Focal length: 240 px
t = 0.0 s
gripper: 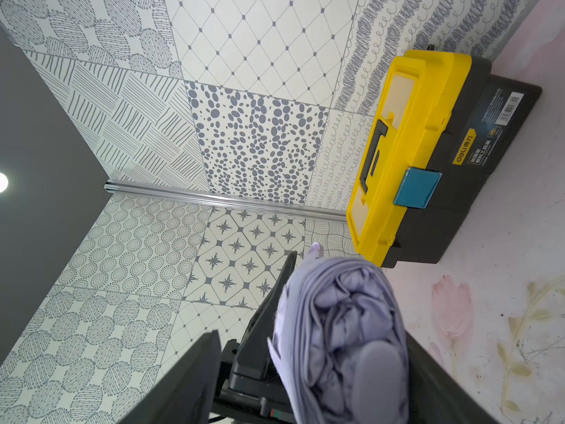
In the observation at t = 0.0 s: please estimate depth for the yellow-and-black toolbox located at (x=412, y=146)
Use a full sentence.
Relative to the camera, the yellow-and-black toolbox located at (x=412, y=146) sits at a depth of 13.6 inches.
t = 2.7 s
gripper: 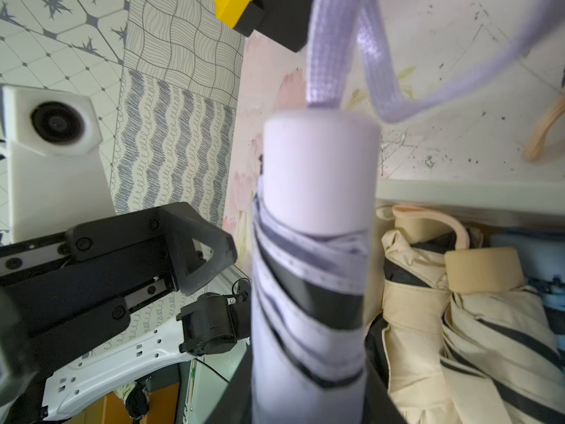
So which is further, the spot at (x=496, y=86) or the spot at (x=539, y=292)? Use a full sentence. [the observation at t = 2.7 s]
Between the spot at (x=496, y=86) and the spot at (x=539, y=292), the object deeper in the scene is the spot at (x=496, y=86).
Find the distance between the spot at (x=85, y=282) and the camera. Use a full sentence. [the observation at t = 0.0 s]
The spot at (x=85, y=282) appears at a camera distance of 27.7 inches.
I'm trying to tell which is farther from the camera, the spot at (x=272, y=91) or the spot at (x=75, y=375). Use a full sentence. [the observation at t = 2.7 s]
Of the two, the spot at (x=272, y=91) and the spot at (x=75, y=375), the farther is the spot at (x=272, y=91).
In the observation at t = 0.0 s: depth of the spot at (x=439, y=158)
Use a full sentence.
Along the camera's viewing axis, the spot at (x=439, y=158) is 13.6 inches out.
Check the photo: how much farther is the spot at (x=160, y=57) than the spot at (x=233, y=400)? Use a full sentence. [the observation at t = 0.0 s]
The offset in depth of the spot at (x=160, y=57) relative to the spot at (x=233, y=400) is 14.3 inches.
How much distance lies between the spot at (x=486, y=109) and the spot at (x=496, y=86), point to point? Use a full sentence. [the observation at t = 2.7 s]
The straight-line distance between the spot at (x=486, y=109) and the spot at (x=496, y=86) is 0.8 inches.
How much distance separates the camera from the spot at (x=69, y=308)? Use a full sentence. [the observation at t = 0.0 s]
The spot at (x=69, y=308) is at a depth of 26.3 inches.
